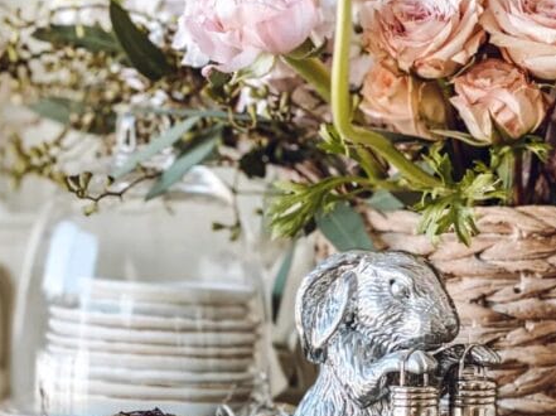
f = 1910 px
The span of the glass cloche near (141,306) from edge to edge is 15.0cm.
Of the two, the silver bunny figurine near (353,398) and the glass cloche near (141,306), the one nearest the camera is the silver bunny figurine.
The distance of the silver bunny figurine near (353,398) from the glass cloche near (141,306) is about 22.9cm.
